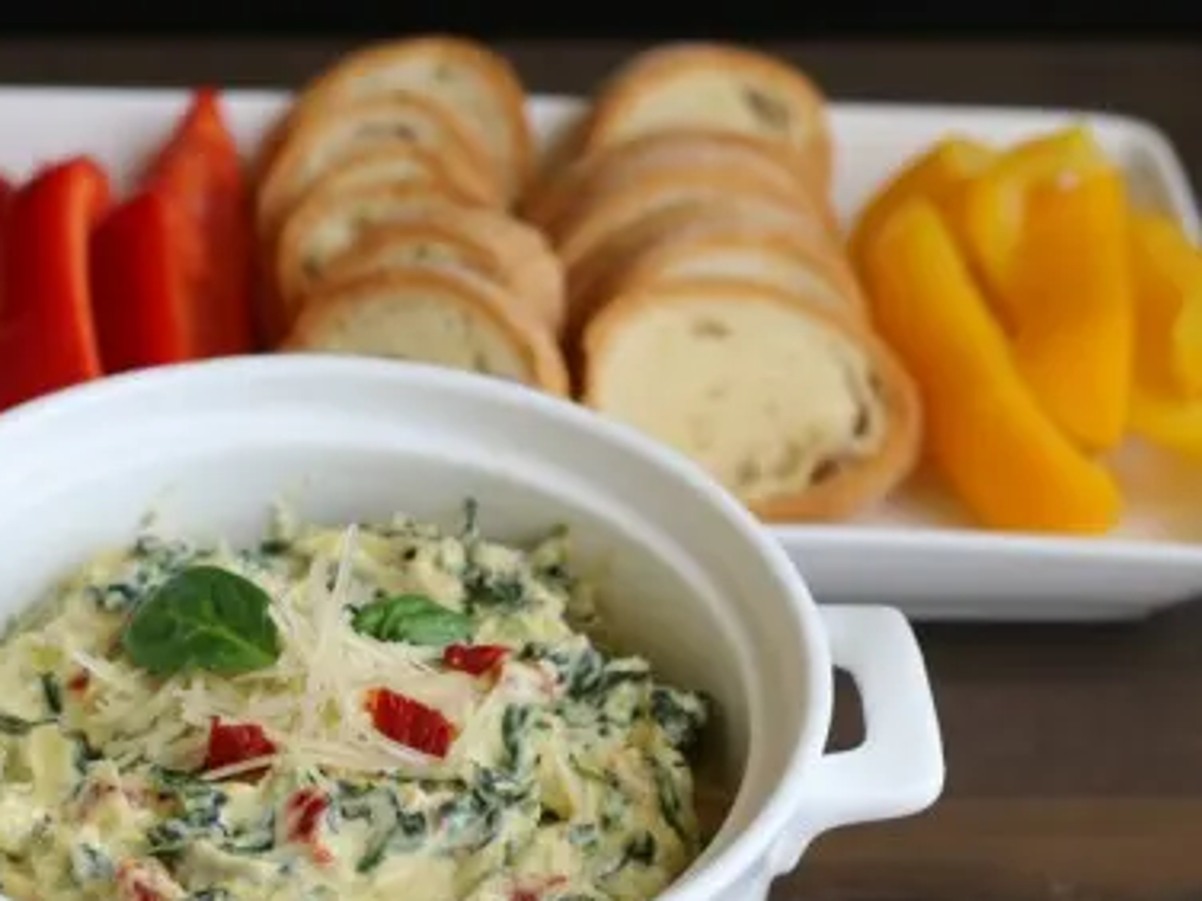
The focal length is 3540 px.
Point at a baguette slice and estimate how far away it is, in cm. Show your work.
Position in the image: (759, 394)
Opposite edges: (589, 324), (915, 458)
Apparent size = sqrt((915 - 589)**2 + (458 - 324)**2) = 352 px
True size ~ 6.3 cm
Depth = focal length * true size / apparent size = 3540 * 6.3 / 352 = 63.4 cm
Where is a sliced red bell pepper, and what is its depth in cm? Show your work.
Position in the image: (215, 222)
Opposite edges: (196, 91), (231, 353)
Apparent size = sqrt((231 - 196)**2 + (353 - 91)**2) = 264 px
True size ~ 5.0 cm
Depth = focal length * true size / apparent size = 3540 * 5.0 / 264 = 67.0 cm
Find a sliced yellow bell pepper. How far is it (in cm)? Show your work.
Position in the image: (976, 388)
Opposite edges: (883, 225), (1062, 531)
Apparent size = sqrt((1062 - 883)**2 + (531 - 225)**2) = 355 px
True size ~ 6.3 cm
Depth = focal length * true size / apparent size = 3540 * 6.3 / 355 = 62.8 cm
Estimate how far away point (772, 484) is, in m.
0.63
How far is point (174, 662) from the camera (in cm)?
51.1
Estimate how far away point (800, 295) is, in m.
0.63
